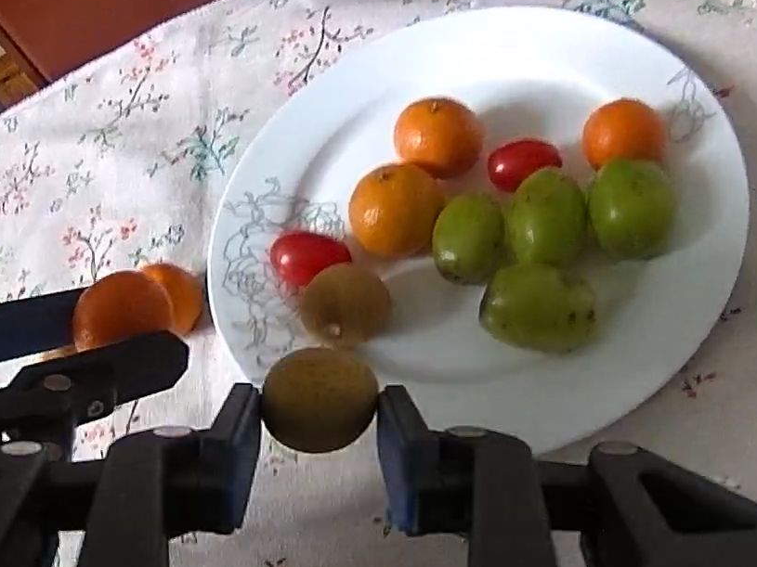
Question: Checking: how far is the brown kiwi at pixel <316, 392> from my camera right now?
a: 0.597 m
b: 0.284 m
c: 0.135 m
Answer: c

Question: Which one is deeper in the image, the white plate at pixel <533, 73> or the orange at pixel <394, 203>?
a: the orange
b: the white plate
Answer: b

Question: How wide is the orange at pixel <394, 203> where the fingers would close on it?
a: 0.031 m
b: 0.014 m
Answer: a

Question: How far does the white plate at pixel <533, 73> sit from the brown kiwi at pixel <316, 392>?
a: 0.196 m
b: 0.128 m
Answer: a

